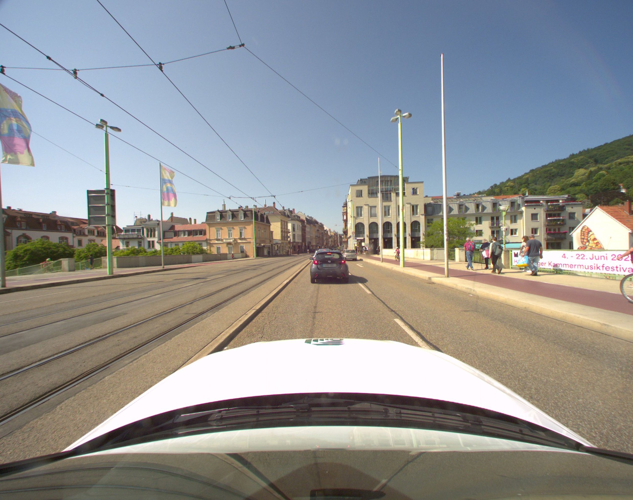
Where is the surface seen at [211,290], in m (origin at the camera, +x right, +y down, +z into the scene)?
(-4.08, 1.56, 8.86)

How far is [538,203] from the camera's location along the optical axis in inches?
1780

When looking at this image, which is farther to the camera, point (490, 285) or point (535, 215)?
point (535, 215)

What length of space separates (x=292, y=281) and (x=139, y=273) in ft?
49.9

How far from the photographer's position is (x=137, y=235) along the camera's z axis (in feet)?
184

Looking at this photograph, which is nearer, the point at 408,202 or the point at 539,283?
the point at 539,283

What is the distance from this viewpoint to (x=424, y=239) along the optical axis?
4836 cm

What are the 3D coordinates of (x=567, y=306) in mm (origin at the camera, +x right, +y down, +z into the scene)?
(5318, 1236, 5098)

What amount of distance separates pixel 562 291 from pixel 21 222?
96.6 metres

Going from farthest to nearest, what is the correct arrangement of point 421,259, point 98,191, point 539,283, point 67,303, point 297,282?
point 421,259 → point 98,191 → point 297,282 → point 539,283 → point 67,303

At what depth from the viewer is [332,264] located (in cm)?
1049

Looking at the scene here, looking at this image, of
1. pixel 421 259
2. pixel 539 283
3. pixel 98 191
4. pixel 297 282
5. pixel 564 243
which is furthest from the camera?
pixel 564 243

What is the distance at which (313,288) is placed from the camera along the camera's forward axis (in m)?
9.18

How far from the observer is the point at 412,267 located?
15.1 m

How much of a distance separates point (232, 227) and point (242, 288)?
154ft

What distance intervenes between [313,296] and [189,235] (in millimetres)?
56682

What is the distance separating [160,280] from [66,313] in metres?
7.79

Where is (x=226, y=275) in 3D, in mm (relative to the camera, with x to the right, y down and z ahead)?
(-5710, 1627, 14339)

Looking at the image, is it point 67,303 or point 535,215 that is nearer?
point 67,303

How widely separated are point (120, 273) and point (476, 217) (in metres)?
60.1

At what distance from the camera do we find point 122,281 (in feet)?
45.9

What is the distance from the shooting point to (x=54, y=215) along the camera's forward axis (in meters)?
70.4

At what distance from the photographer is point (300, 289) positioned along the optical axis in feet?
29.2
